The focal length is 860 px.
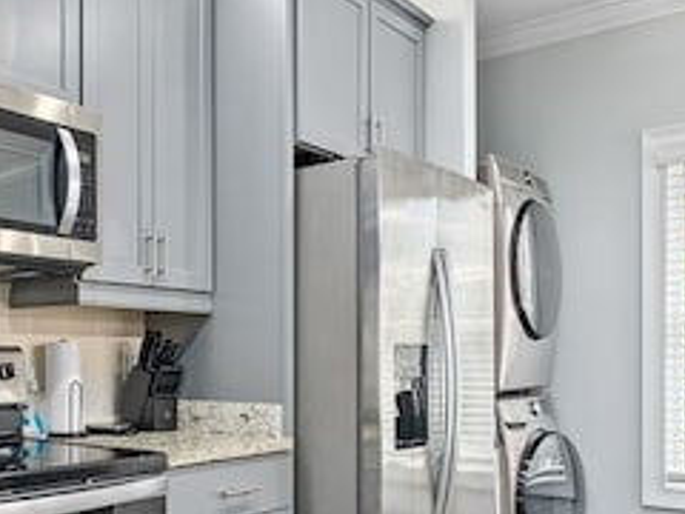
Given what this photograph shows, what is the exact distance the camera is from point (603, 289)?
4.53m

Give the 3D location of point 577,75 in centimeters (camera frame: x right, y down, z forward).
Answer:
(105, -83, 470)

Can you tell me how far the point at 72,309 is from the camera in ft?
9.26

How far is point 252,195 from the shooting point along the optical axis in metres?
2.88

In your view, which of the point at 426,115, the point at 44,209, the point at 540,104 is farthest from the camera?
the point at 540,104

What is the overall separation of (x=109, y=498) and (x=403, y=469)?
1.12 m

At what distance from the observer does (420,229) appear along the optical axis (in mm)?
2983

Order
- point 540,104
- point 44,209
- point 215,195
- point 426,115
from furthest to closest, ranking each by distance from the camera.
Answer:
1. point 540,104
2. point 426,115
3. point 215,195
4. point 44,209

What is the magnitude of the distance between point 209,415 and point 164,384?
19 cm

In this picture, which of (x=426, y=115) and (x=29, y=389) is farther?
(x=426, y=115)

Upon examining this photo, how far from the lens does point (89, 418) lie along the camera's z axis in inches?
110

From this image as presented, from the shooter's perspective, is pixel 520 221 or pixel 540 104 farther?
pixel 540 104

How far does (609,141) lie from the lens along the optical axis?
15.1 ft

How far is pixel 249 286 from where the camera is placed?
9.38ft

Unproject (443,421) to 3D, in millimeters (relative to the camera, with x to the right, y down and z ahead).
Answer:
(316, 553, 2987)

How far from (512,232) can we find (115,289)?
1.92 meters

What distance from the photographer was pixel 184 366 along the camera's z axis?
9.73 feet

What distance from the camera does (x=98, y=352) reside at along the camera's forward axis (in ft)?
9.44

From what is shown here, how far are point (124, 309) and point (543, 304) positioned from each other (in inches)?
81.1

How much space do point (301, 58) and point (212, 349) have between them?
3.24 feet

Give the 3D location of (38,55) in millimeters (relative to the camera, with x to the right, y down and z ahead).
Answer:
(-827, -551, 2312)

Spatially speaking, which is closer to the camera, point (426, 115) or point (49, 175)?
point (49, 175)

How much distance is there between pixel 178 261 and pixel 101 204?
0.41m
